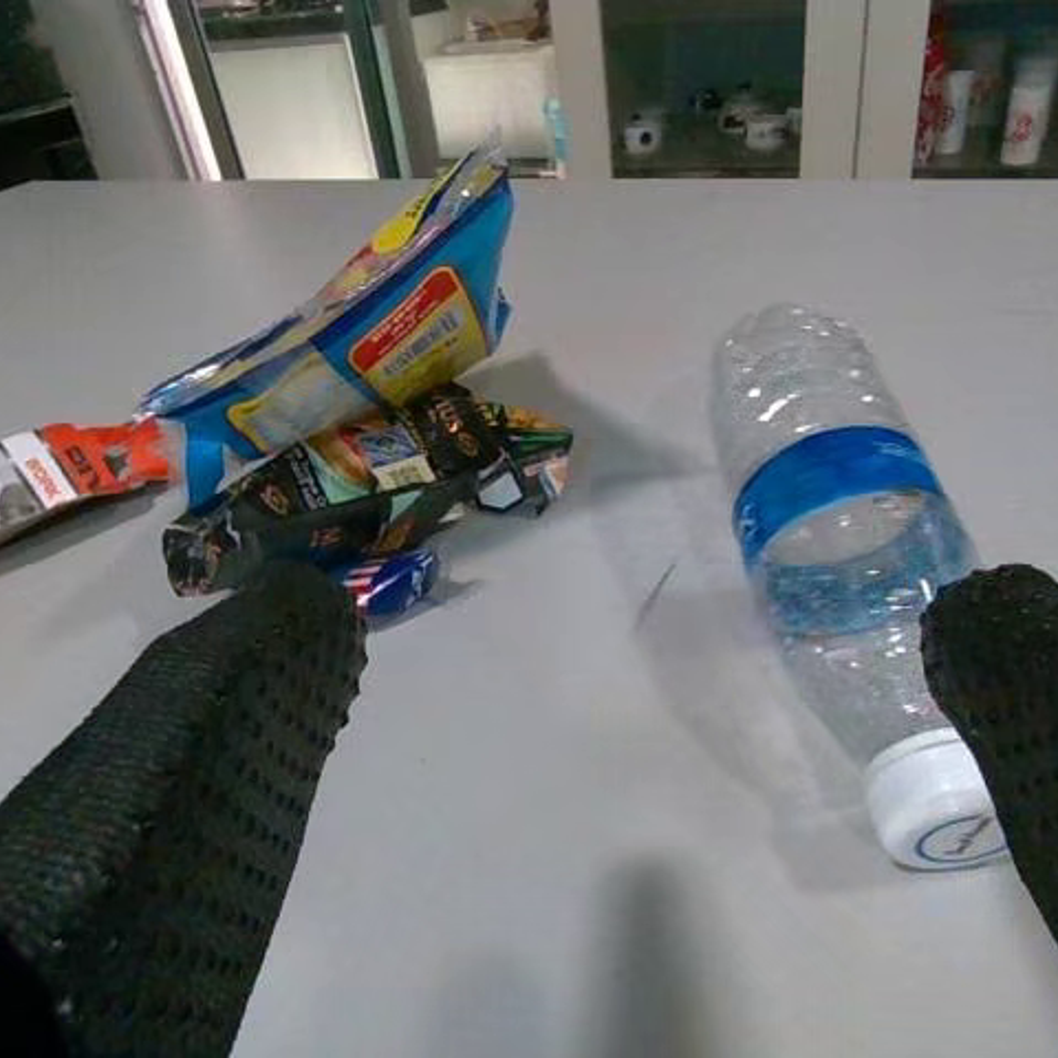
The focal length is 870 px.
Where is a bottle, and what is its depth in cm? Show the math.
Location: (851, 538)
Edge pixels: (773, 628), (970, 544)
Size in pixels = sqrt((970 - 773)^2 + (628 - 544)^2) = 214 px
True size ≈ 5.0 cm
Distance = focal length * true size / size in pixels = 870 * 5.0 / 214 = 20.3 cm
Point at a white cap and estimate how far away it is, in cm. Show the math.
Location: (926, 792)
Edge pixels: (905, 741), (952, 867)
Size in pixels = sqrt((952 - 905)^2 + (867 - 741)^2) = 134 px
True size ≈ 2.6 cm
Distance = focal length * true size / size in pixels = 870 * 2.6 / 134 = 16.9 cm
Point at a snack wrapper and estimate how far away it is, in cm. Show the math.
Location: (358, 494)
Edge pixels: (164, 545), (562, 427)
Size in pixels = sqrt((562 - 164)^2 + (545 - 427)^2) = 415 px
True size ≈ 13.3 cm
Distance = focal length * true size / size in pixels = 870 * 13.3 / 415 = 27.9 cm
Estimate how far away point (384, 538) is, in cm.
26.9
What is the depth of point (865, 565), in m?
0.198
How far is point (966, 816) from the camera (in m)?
0.157
